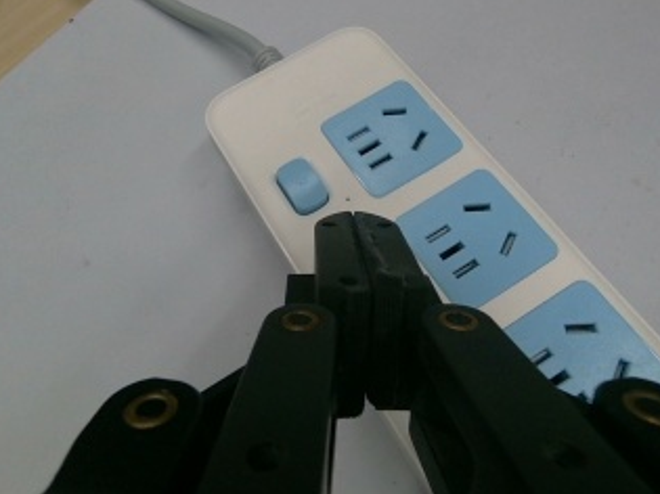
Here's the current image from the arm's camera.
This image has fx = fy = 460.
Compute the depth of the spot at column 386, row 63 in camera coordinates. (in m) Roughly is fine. 0.16 m
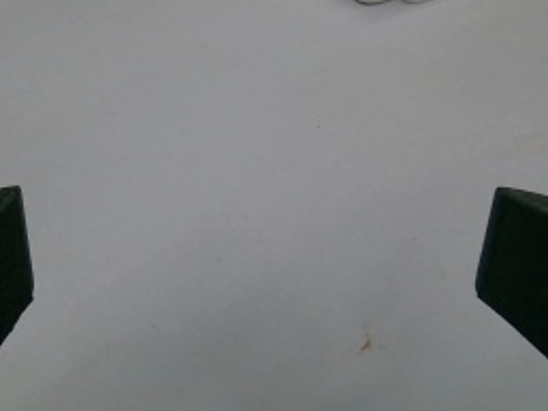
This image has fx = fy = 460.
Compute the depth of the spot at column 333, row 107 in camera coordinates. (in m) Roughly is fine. 0.23 m
